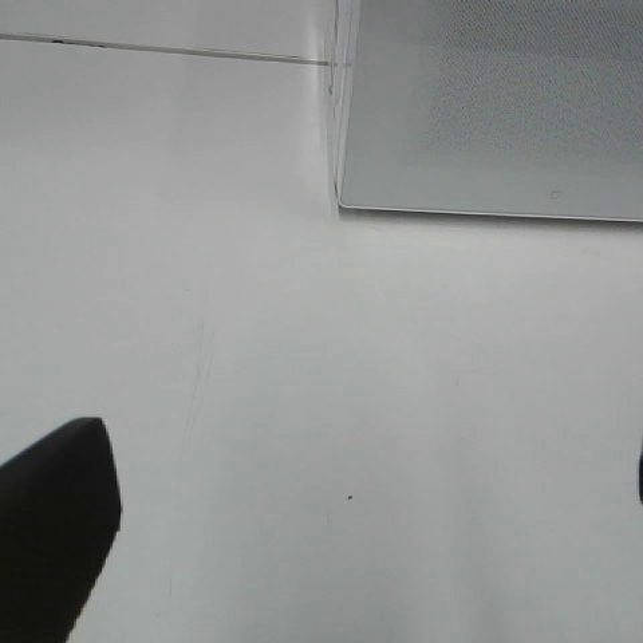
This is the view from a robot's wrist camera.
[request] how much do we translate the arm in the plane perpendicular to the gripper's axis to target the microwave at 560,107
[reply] right 11.4 cm and up 3.3 cm
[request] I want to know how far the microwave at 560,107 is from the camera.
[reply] about 41.0 cm
